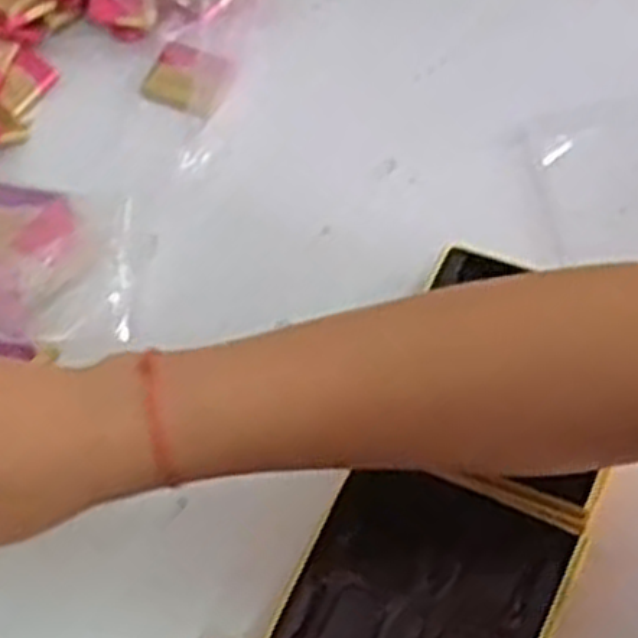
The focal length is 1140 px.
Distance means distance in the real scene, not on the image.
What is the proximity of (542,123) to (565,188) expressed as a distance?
1.45 inches

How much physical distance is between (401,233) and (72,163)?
16.6cm

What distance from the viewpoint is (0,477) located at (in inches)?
14.89

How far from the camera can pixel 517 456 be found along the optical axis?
388 mm

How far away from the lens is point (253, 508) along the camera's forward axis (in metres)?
0.45

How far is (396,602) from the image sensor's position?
0.43m

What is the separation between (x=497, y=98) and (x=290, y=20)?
0.11 metres

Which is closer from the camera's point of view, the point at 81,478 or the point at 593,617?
the point at 81,478

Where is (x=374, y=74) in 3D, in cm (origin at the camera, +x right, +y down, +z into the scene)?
(2.7, -11.6, 57.1)

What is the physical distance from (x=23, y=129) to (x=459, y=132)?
0.701 feet

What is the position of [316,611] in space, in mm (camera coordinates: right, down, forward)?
(-1, 112, 426)

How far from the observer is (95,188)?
0.56m

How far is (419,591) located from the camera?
0.43 m

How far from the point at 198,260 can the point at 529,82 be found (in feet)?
0.59

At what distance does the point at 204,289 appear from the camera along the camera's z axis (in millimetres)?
541

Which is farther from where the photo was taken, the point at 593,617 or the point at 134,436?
the point at 593,617

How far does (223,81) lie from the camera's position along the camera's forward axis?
1.896ft

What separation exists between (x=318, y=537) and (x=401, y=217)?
171 millimetres

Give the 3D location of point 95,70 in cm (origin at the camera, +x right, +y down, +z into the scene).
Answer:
(-11.2, -12.3, 59.3)

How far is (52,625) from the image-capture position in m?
0.46
